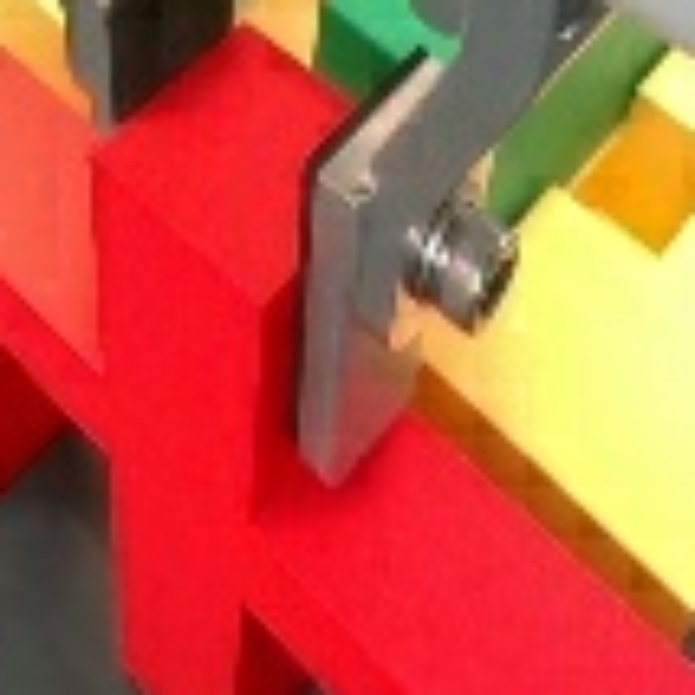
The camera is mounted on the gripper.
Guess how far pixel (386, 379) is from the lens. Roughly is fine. About 14 cm.
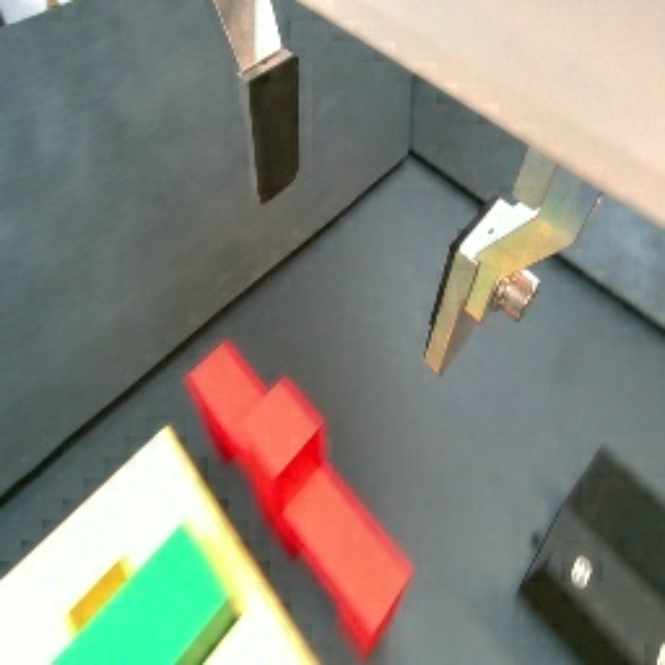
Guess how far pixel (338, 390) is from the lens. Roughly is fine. About 33 cm.
